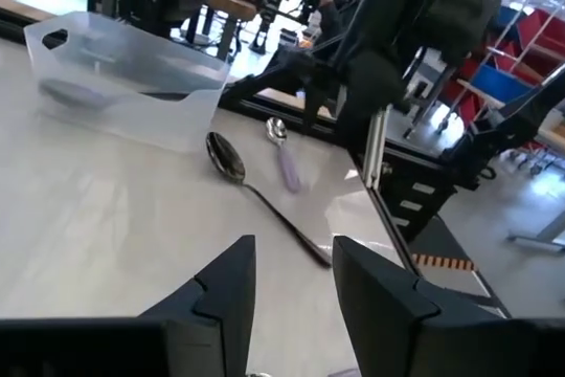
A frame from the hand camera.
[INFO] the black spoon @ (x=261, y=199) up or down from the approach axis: down
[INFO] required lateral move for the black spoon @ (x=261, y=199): left
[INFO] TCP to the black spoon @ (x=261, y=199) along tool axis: 265 mm
